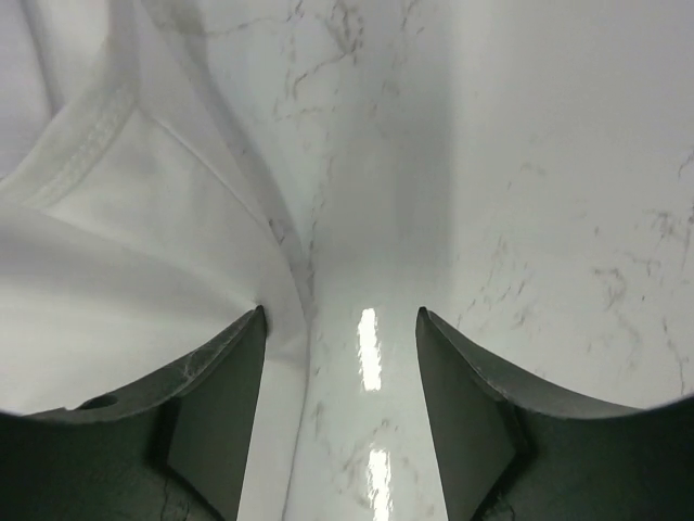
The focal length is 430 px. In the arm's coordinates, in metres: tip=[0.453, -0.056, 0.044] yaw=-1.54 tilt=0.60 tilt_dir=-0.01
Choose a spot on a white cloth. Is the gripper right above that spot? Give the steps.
White cloth: at (138, 246)
Going straight down, the gripper lands at: (338, 294)
Error right in the image ≈ -0.075 m
Error up in the image ≈ 0.023 m
Image right, in the arm's axes = (cos(yaw), sin(yaw)) = (cos(-1.54), sin(-1.54)) = (0.031, -1.000)
Image up, in the arm's axes = (-sin(yaw), cos(yaw)) = (1.000, 0.031)
Move = error right · image right + error up · image up = -0.075 · (0.031, -1.000) + 0.023 · (1.000, 0.031) = (0.021, 0.076) m
New position = tip + move = (0.453, -0.056) + (0.021, 0.076) = (0.474, 0.020) m
Length of the move = √(0.021² + 0.076²) = 0.079 m
Lined up (within 0.02 m)? 0.079 ≥ 0.02, so no
